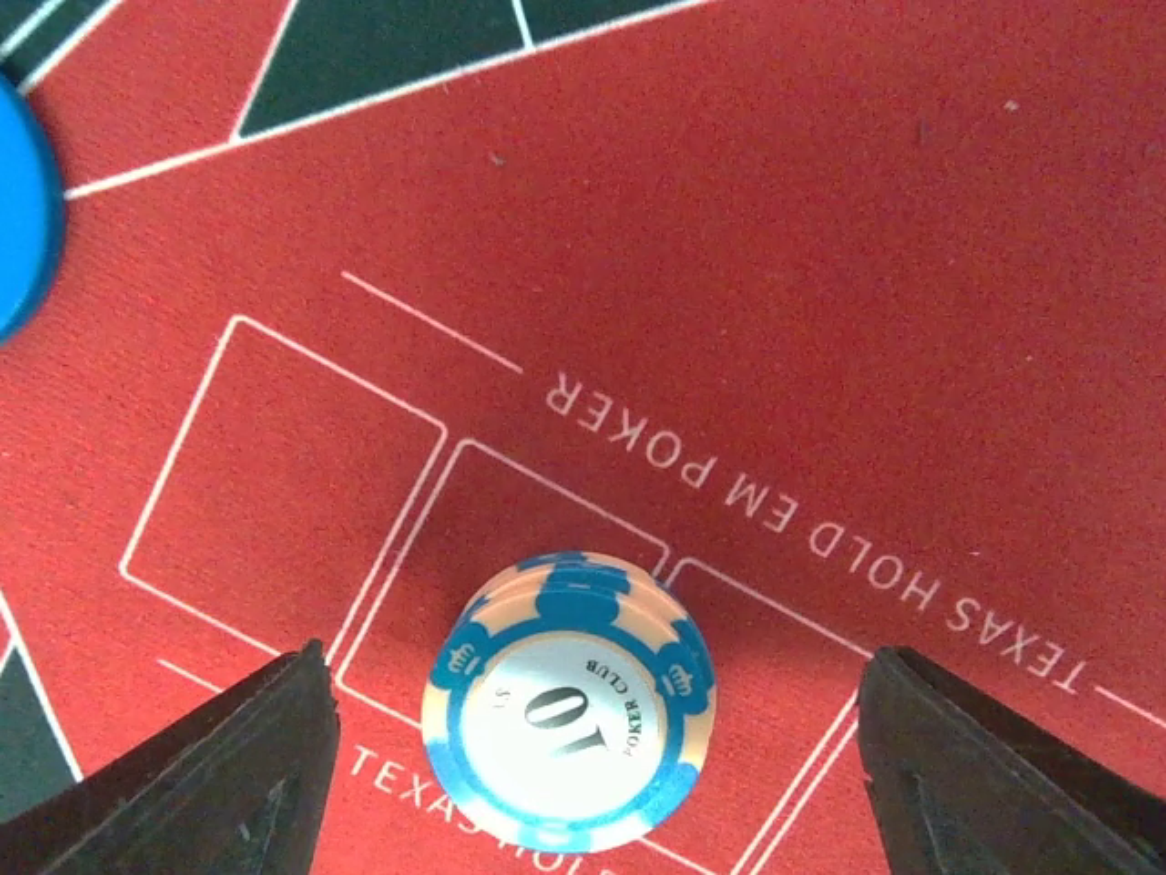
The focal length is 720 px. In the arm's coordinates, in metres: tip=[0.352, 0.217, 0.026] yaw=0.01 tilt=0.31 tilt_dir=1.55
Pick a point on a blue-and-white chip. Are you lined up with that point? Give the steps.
Blue-and-white chip: at (569, 710)
Spot straight below the gripper: (596, 685)
Error right in the picture: about -0.004 m
Error up in the picture: about -0.003 m
Picture right, in the arm's axes = (cos(yaw), sin(yaw)) = (cos(0.01), sin(0.01)) = (1.000, 0.010)
Picture up, in the arm's axes = (-sin(yaw), cos(yaw)) = (-0.010, 1.000)
Move = error right * picture right + error up * picture up = -0.004 * (1.000, 0.010) + (-0.003) * (-0.010, 1.000) = (-0.004, -0.003) m
Target = tip + move = (0.352, 0.217) + (-0.004, -0.003) = (0.348, 0.214) m
Length of the move = sqrt((-0.004)^2 + (-0.003)^2) = 0.005 m
Lined up (within 0.02 m)? 0.005 < 0.02, so yes
